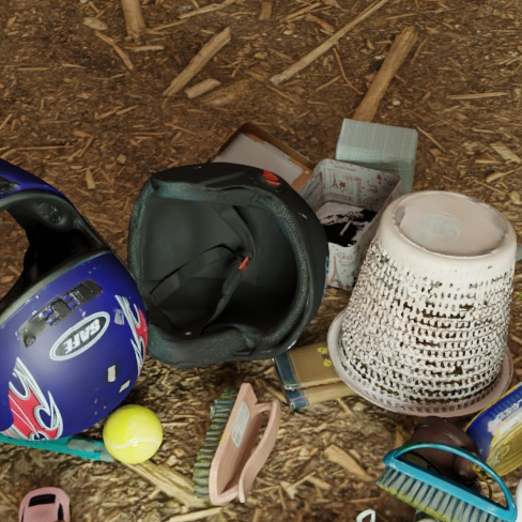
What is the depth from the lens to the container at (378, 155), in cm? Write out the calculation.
Opposite edges: (335, 149), (415, 163)
Actual size across the line of sight: about 11.8 cm
Apparent size = sqrt((415 - 335)^2 + (163 - 149)^2) = 81 px
Focal length: about 980 px
Distance = focal length * actual size / apparent size = 980 * 11.8 / 81 = 142.8 cm
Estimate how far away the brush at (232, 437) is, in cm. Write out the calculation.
Opposite edges: (250, 384), (213, 505)
Actual size across the line of sight: about 13.9 cm
Apparent size = sqrt((250 - 213)^2 + (505 - 384)^2) = 127 px
Distance = focal length * actual size / apparent size = 980 * 13.9 / 127 = 107.3 cm
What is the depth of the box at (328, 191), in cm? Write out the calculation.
Opposite edges: (211, 159), (415, 159)
Actual size across the line of sight: about 28.0 cm
Apparent size = 415 - 211 = 204 px
Distance = focal length * actual size / apparent size = 980 * 28.0 / 204 = 134.5 cm
